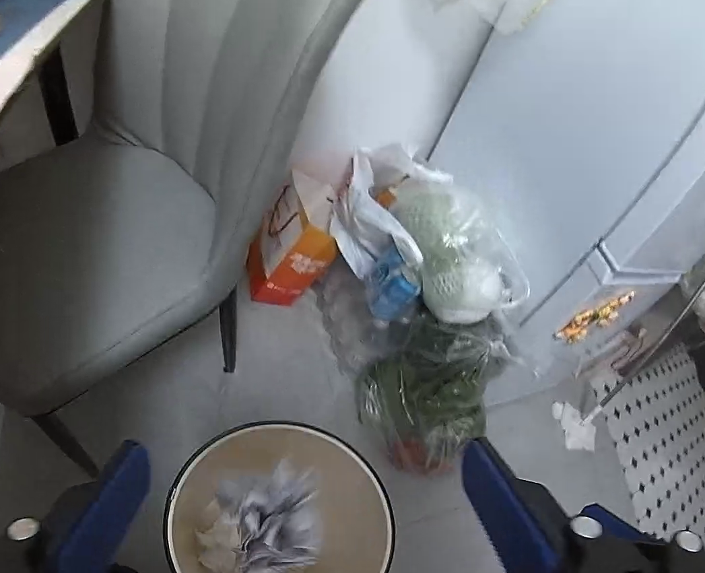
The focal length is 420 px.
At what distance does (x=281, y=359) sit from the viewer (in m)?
0.954

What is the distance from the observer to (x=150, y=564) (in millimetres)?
583

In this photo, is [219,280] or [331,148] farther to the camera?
[331,148]

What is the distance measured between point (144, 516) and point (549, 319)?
86.6cm

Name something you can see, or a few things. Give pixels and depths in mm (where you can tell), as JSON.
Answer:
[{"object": "crumpled tissue", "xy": [215, 549]}, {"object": "grey chair", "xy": [102, 222], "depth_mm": 490}, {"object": "blurred grey-white paper", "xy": [281, 522], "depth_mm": 531}]

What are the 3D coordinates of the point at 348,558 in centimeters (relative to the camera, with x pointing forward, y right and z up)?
(44.5, 0.4, -34.3)

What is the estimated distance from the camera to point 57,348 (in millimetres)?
370

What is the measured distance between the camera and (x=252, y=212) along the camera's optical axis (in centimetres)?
44.3

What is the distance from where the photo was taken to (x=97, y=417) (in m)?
0.710

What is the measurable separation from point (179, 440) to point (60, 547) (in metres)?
0.804

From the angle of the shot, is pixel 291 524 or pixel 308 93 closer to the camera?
pixel 308 93

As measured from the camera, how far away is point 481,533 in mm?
848

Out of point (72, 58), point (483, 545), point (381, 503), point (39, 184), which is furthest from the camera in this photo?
point (483, 545)

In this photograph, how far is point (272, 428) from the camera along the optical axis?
0.423m

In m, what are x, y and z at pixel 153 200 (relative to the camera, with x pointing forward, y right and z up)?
(0.546, -0.284, 0.132)

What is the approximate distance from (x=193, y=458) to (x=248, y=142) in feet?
1.093

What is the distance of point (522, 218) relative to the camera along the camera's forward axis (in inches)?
30.00

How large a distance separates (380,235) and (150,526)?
72.9cm
